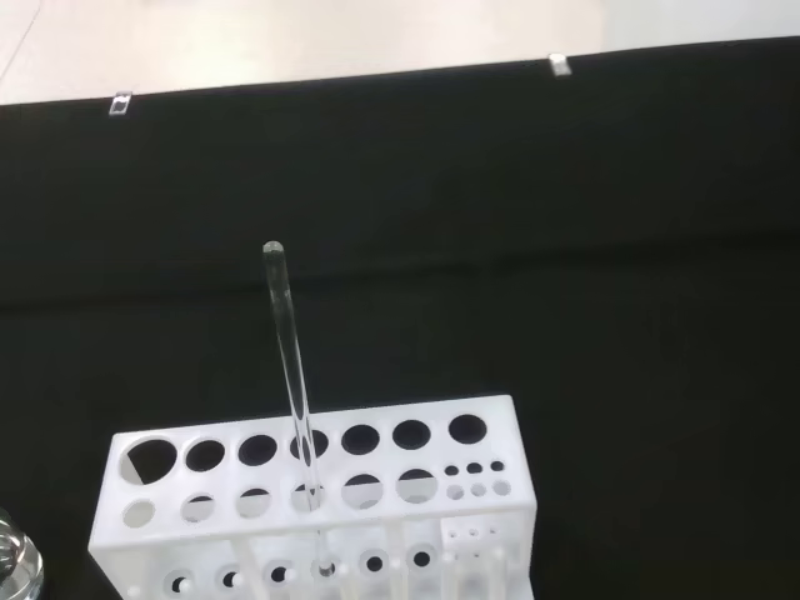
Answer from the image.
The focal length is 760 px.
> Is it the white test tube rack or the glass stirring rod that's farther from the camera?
white test tube rack
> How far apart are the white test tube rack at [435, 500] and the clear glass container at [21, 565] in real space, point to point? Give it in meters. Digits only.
0.250
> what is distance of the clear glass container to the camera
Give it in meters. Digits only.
0.447
